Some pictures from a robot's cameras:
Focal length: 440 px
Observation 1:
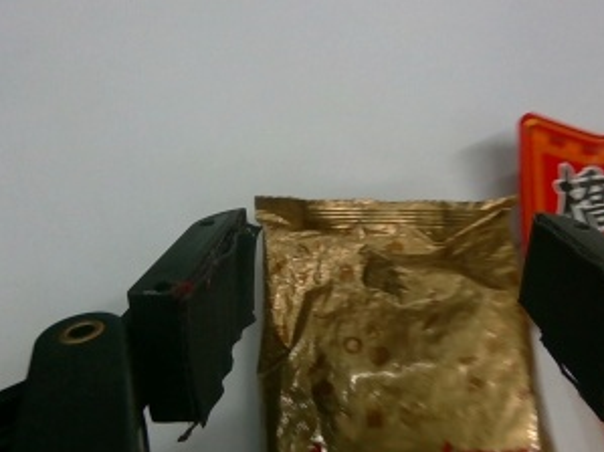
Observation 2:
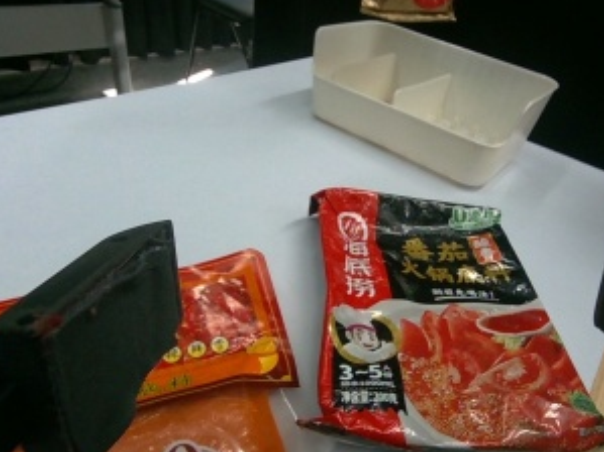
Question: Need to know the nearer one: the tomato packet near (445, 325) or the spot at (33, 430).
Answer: spot at (33, 430)

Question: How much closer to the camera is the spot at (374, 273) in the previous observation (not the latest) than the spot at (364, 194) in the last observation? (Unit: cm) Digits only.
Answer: 17.9

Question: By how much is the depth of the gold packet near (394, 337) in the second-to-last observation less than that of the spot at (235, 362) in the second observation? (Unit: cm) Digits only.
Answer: 9.1

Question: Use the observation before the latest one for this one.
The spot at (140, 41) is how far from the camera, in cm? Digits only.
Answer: 23.1

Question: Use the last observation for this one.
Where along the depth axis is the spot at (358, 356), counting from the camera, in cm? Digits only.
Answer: 21.0

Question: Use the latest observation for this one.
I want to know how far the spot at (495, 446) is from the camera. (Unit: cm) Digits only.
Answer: 17.6

